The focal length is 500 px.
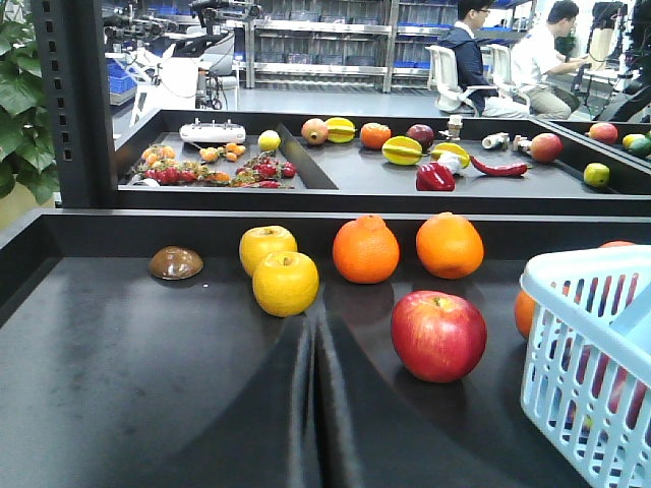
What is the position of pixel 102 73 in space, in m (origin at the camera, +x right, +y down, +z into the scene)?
(-0.317, -0.220, 0.741)

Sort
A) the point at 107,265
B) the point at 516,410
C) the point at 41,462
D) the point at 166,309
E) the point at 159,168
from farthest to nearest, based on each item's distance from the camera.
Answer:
the point at 159,168, the point at 107,265, the point at 166,309, the point at 516,410, the point at 41,462

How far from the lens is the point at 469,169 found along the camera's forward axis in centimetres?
130.5

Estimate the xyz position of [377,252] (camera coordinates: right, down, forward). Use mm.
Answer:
(83, 41, 691)

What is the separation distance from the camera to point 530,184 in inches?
47.53

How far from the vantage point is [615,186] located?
1195 millimetres

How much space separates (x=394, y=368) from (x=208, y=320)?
0.754ft

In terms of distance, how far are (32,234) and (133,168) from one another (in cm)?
47.6

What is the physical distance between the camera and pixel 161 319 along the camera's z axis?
607 millimetres

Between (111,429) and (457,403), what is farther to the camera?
(457,403)

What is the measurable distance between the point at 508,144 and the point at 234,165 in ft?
2.678

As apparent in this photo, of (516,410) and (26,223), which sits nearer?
(516,410)

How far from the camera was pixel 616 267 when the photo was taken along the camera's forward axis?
483mm

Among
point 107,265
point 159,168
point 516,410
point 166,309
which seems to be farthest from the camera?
point 159,168

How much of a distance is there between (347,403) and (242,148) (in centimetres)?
128.1

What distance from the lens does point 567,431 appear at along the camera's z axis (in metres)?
0.434

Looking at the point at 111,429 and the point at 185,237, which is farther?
the point at 185,237

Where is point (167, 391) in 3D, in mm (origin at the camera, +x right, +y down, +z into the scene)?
(-146, 164, 490)

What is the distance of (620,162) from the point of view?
3.878 ft

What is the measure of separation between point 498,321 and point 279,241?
1.003 ft

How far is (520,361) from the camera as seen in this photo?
0.572 meters

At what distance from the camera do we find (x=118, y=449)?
42.1 centimetres

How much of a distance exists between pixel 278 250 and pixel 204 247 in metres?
0.147
